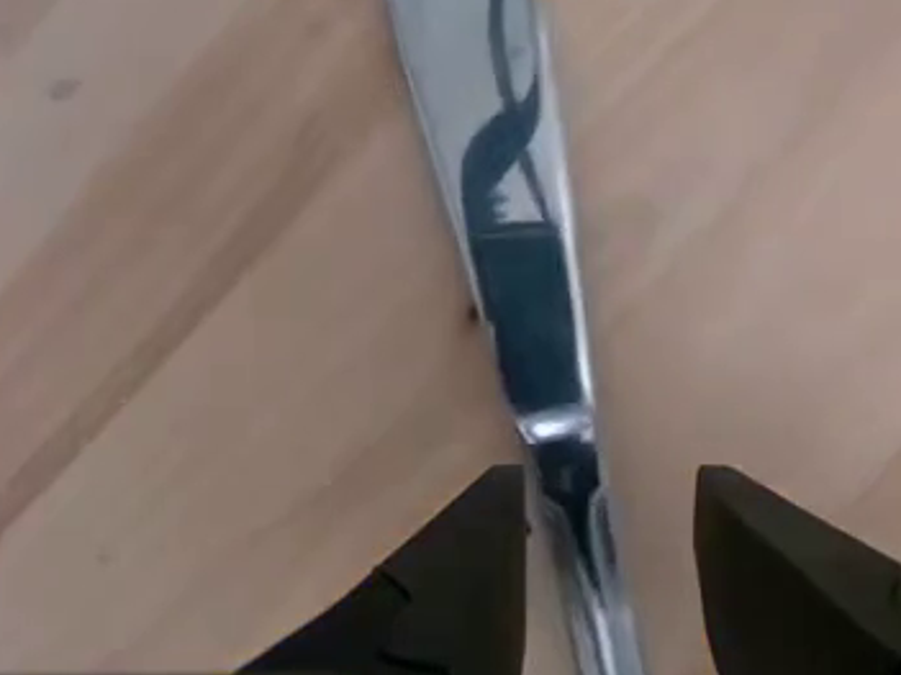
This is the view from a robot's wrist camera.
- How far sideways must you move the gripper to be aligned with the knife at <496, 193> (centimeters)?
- Should be 1.6 cm left.
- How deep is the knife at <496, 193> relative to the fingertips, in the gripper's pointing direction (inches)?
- About 1.3 in.
